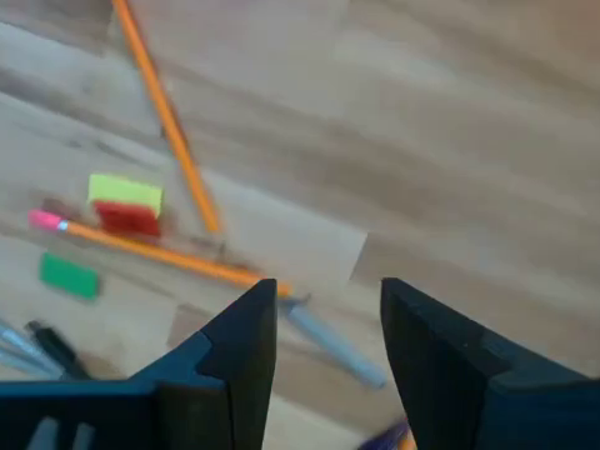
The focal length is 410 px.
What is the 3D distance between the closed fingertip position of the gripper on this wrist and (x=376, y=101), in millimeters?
150

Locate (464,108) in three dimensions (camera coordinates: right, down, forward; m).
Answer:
(0.089, -0.063, 0.220)

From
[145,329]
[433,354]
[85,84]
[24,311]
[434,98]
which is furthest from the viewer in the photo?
[24,311]

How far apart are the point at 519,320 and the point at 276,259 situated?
14.9 centimetres

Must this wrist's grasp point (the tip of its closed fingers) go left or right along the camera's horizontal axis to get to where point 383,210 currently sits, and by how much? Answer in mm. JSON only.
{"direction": "right", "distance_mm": 39}

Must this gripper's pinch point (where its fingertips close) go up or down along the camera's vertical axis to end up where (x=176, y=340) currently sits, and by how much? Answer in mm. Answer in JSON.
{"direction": "down", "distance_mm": 61}

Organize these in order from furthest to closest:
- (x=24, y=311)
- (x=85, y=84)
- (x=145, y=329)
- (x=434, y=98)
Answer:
(x=24, y=311) → (x=145, y=329) → (x=85, y=84) → (x=434, y=98)

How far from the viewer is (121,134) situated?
25.9 cm

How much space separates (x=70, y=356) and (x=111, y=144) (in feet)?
0.526

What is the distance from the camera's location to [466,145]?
0.734 feet

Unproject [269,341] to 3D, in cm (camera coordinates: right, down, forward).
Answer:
(-0.7, 2.6, 8.9)

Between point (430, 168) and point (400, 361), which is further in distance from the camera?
point (430, 168)

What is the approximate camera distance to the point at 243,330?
74mm

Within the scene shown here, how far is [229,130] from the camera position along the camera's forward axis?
0.243 m

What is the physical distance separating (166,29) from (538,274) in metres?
0.258

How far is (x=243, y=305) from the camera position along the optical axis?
86 mm

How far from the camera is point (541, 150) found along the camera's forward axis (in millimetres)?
218

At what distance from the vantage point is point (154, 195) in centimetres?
26.1

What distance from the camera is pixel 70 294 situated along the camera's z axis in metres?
0.290

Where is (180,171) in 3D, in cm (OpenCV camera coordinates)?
(-7.6, -3.4, 25.6)

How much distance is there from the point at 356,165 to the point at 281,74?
6.7 cm

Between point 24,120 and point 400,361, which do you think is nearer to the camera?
point 400,361

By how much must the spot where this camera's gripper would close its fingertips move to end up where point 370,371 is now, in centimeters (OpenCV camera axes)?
(3.6, 7.5, 15.0)

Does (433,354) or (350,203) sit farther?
(350,203)

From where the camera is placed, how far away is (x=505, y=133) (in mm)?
220

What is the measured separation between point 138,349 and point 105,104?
168 mm

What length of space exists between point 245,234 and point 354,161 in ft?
0.263
